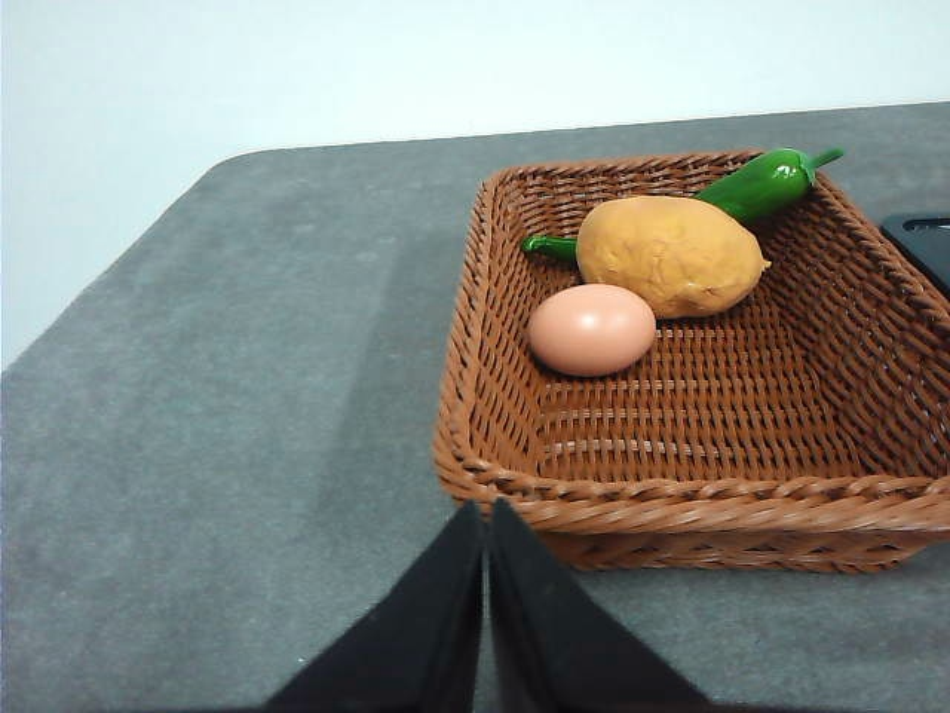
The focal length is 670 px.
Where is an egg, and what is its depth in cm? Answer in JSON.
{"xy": [591, 329], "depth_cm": 30.2}
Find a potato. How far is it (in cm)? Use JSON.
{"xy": [670, 256], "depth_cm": 32.4}
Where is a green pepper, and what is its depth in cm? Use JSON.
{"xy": [757, 180], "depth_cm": 36.7}
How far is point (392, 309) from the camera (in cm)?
41.2
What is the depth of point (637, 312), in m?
0.309
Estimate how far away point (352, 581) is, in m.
0.251
